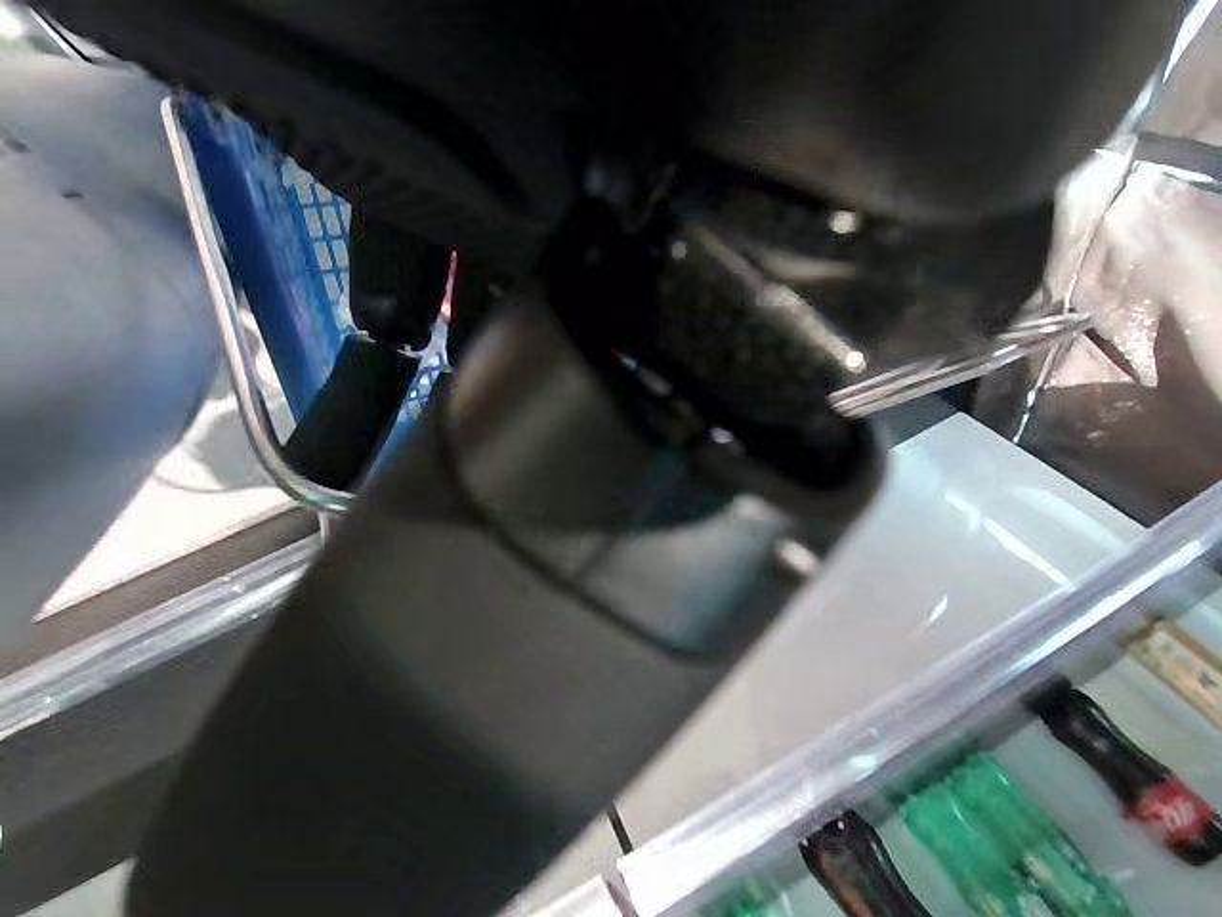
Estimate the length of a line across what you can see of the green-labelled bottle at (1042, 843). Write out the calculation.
Physical size ≈ 5.6 cm
Edges: (1017, 868), (1059, 827)
Size in the image = √((1059 − 1017)² + (868 − 827)²) = 59 px
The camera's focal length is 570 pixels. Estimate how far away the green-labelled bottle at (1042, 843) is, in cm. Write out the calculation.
Depth = focal length × physical size ÷ size in the image = 570 × 5.6 ÷ 59 = 54.1 cm
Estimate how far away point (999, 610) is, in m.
0.716
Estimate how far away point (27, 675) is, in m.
0.568
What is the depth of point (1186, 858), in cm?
51.0
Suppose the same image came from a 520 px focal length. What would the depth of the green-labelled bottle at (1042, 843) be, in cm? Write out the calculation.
Depth = focal length × physical size ÷ size in the image = 520 × 5.6 ÷ 59 = 49.4 cm
